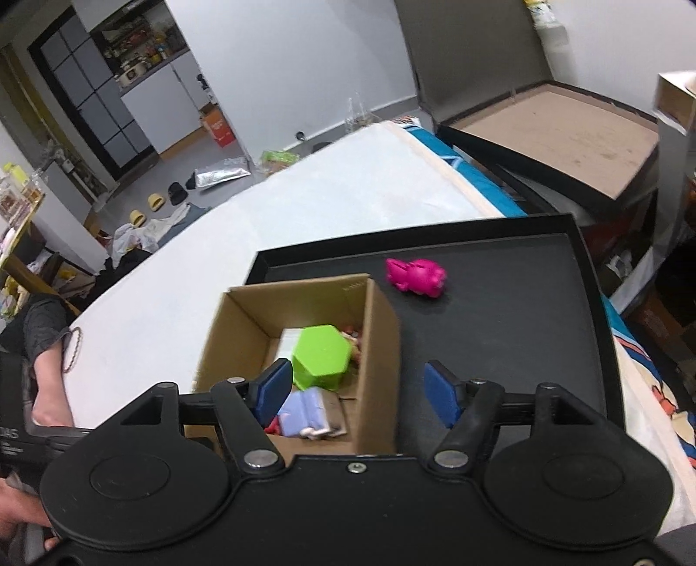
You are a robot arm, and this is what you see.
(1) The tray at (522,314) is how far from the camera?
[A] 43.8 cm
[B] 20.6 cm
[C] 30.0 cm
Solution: C
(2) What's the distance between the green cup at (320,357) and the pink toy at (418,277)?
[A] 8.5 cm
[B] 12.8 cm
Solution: B
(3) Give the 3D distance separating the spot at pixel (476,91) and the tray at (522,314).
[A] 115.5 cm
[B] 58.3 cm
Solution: B
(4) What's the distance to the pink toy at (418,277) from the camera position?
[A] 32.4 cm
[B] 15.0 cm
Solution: A
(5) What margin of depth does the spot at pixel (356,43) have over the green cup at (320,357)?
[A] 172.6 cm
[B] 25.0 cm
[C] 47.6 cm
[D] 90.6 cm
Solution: D
